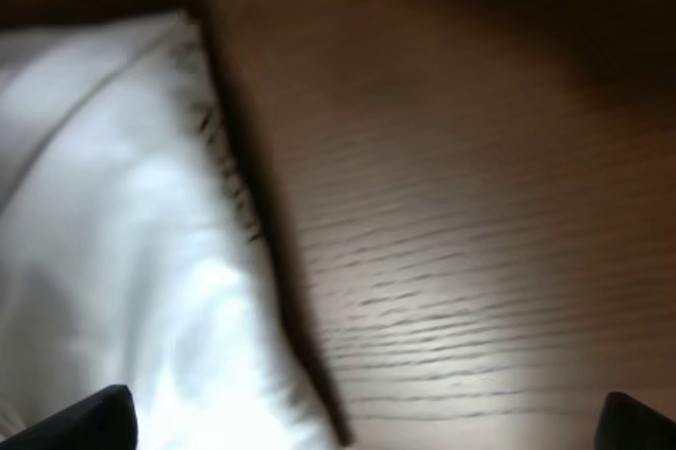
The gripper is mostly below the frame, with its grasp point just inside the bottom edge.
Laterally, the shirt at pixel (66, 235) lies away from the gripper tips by 11.0 centimetres left.
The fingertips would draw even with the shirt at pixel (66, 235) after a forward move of 9.3 centimetres.
